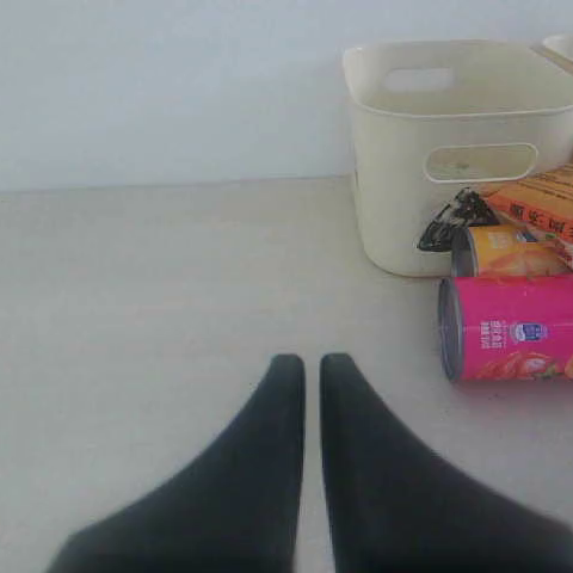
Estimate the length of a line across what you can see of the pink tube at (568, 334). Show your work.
Real span ≈ 6.3 cm
Edge pixels: (567, 275), (569, 378)
Apparent span = sqrt((569 - 567)^2 + (378 - 275)^2) = 103 px
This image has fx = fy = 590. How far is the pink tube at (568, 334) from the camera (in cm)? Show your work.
Distance = focal length * real span / apparent span = 590 * 6.3 / 103 = 36.1 cm
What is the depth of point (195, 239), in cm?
56.8
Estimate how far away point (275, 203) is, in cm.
63.2
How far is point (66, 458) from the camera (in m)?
0.343
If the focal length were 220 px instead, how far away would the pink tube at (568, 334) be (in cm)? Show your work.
Distance = focal length * real span / apparent span = 220 * 6.3 / 103 = 13.5 cm
